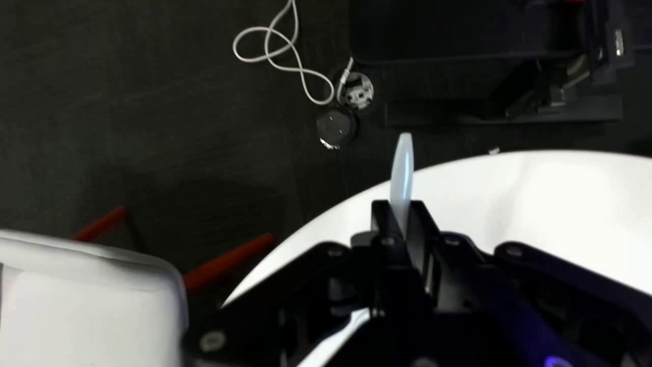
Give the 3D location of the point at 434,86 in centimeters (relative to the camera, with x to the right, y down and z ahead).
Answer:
(30.6, -28.4, 108.2)

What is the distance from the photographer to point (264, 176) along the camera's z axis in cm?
114.2

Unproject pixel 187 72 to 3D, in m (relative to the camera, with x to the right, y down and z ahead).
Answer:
(-0.453, -0.357, 1.195)

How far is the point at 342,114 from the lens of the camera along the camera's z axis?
42.50 inches

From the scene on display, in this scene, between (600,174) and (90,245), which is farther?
(90,245)

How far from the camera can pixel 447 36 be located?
30.7 cm

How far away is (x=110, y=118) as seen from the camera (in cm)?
124.1

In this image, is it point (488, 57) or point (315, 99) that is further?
point (315, 99)

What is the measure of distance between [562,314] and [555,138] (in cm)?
109.7

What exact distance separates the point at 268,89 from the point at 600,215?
0.95m

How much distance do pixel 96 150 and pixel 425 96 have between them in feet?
3.53

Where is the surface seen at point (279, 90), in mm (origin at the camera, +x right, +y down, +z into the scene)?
(-149, -286, 1139)

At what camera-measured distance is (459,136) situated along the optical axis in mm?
1083

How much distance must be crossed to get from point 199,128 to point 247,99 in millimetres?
182

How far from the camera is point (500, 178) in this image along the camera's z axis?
391mm

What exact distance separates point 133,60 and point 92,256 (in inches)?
33.23

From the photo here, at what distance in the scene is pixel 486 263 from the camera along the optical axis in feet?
0.37

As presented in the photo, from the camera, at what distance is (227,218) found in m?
1.16

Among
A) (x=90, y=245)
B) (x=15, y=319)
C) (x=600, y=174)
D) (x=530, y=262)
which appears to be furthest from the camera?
(x=15, y=319)

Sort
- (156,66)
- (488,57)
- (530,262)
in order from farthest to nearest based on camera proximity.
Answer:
1. (156,66)
2. (488,57)
3. (530,262)

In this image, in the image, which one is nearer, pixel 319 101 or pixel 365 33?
pixel 365 33

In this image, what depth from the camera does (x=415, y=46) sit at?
312 mm

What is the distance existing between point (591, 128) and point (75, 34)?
163.6cm
